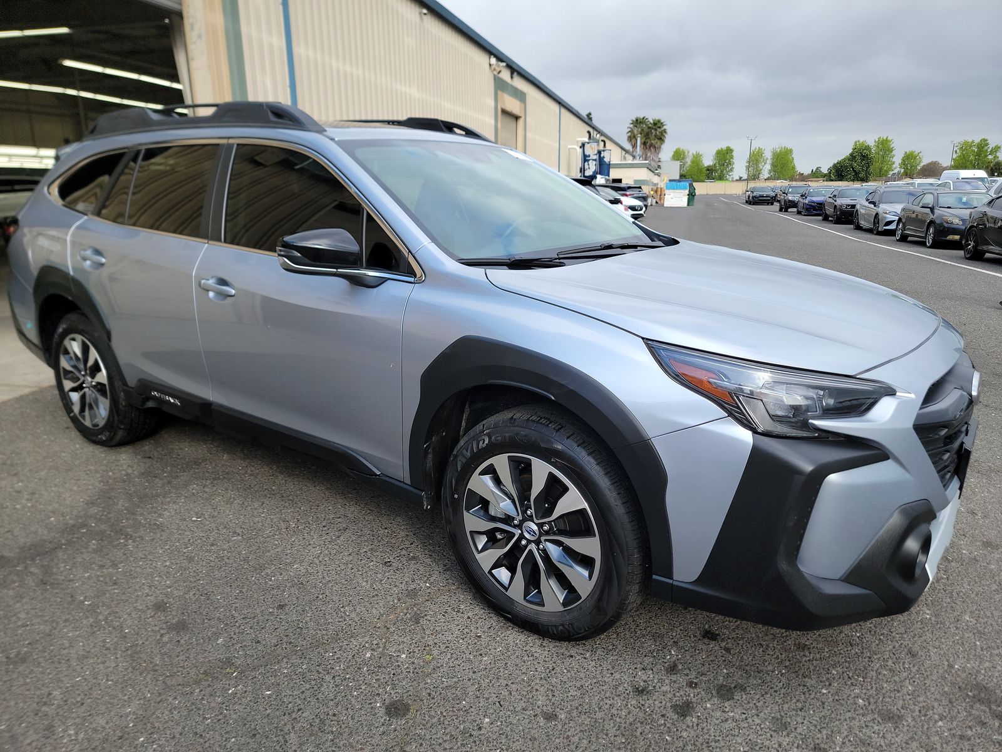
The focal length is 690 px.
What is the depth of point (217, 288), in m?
2.697
